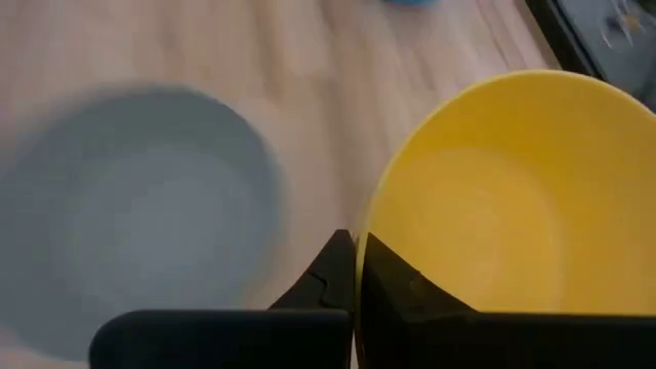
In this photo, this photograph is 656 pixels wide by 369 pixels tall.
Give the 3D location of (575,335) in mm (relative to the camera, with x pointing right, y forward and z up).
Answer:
(26, 34, -16)

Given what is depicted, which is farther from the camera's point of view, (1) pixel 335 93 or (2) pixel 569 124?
(1) pixel 335 93

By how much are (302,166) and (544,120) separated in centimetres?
18.1

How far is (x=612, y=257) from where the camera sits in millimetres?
135

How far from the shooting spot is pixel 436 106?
1.054 feet

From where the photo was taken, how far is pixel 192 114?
0.221m

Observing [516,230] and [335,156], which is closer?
[516,230]

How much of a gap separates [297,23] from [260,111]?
0.376 ft

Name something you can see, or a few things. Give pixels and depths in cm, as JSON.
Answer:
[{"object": "yellow bowl", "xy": [503, 195], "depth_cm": 14.0}]

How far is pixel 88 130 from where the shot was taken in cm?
21.4

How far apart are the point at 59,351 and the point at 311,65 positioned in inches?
10.90

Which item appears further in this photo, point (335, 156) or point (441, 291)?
point (335, 156)

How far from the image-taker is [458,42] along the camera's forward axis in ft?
1.182

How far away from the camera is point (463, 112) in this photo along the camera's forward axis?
117 millimetres

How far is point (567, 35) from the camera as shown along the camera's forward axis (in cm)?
36.8

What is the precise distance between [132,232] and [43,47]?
190 mm

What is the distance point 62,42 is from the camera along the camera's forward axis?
28.7cm

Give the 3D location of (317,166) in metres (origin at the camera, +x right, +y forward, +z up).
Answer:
(-0.007, 0.277, 0.017)
